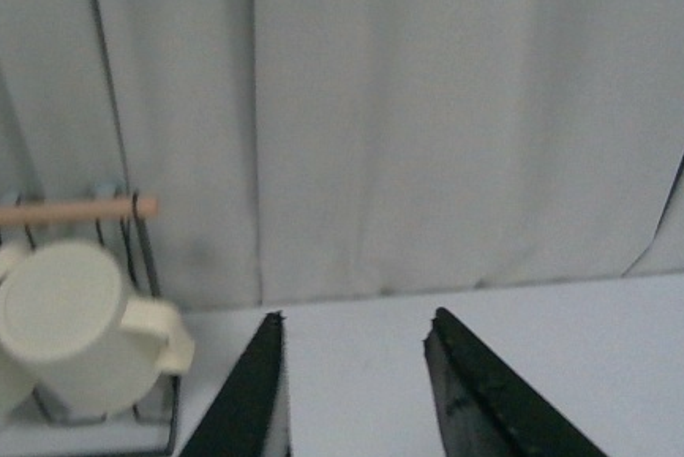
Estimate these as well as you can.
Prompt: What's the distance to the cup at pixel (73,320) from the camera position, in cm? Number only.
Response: 34.9

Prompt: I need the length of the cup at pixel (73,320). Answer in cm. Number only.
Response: 11.8

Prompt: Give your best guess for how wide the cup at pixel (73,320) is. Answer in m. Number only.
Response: 0.074

